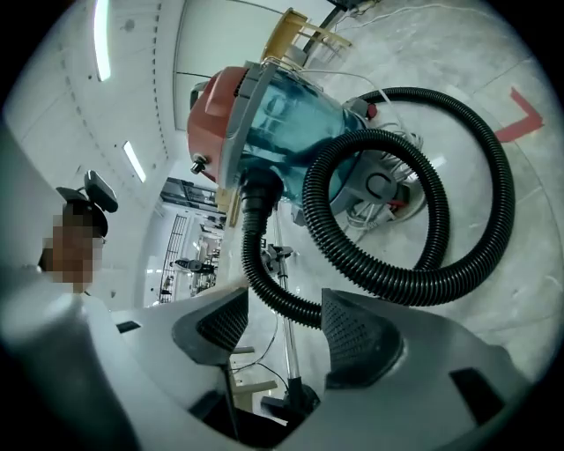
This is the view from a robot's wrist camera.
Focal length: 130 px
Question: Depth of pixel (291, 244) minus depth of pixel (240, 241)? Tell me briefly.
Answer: Estimated -171.4cm.

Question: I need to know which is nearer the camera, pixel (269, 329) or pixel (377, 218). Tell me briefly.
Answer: Pixel (377, 218) is closer to the camera.

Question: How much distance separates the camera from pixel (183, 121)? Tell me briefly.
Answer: It's about 261.2cm away.

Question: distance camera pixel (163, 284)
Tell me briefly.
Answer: Roughly 568.2cm from the viewpoint.

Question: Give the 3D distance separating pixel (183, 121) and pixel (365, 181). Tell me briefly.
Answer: 468.1cm or so.

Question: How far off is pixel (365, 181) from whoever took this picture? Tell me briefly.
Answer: Depth: 23.1cm.

